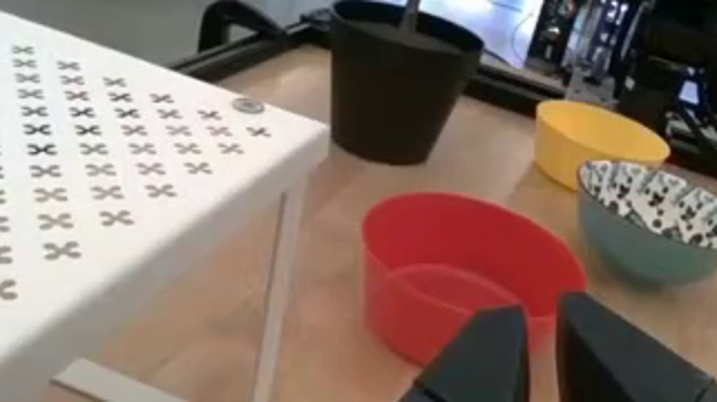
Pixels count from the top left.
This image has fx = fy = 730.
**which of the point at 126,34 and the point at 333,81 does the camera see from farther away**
the point at 126,34

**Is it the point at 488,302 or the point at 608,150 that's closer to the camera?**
the point at 488,302

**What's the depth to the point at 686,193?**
0.49 m

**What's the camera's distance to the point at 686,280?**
0.43 m

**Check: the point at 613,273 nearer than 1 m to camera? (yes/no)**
yes

